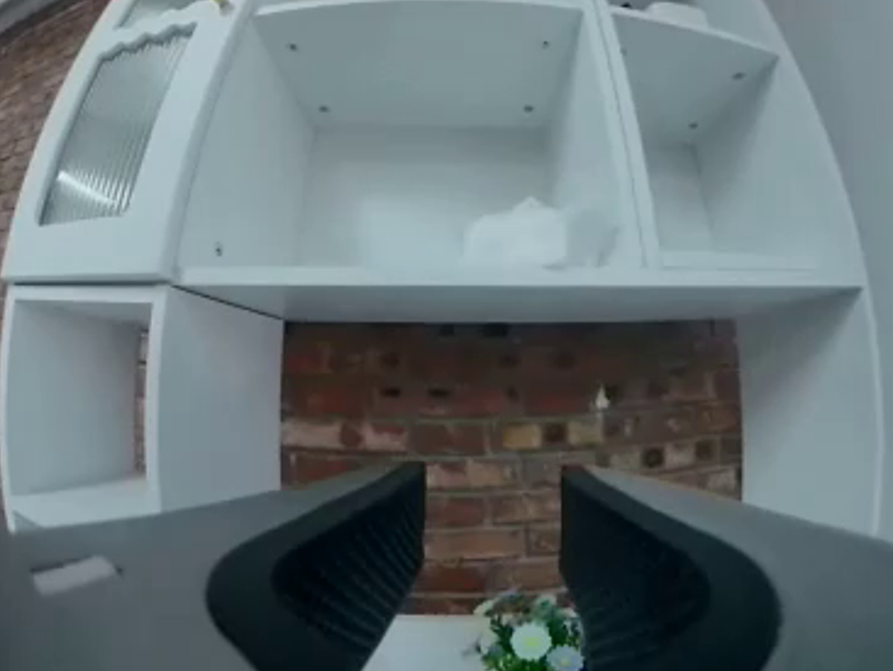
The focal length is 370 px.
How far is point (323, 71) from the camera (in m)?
0.422
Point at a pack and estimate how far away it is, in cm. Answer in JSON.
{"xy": [528, 235], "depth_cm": 29.3}
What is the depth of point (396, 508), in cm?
9.5
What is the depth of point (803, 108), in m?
0.361
